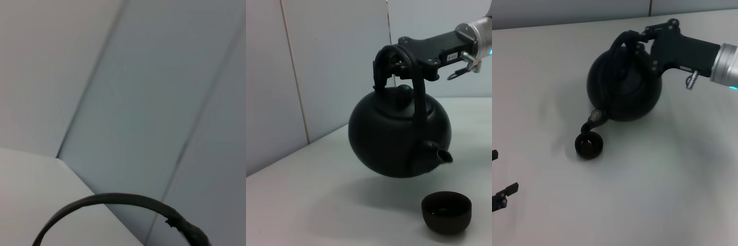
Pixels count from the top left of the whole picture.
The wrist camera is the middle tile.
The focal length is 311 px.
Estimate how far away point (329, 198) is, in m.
0.425
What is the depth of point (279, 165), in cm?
56.4
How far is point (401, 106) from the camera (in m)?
0.346
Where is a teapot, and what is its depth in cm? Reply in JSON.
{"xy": [399, 136], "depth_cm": 32.9}
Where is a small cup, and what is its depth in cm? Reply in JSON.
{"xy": [447, 212], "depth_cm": 34.6}
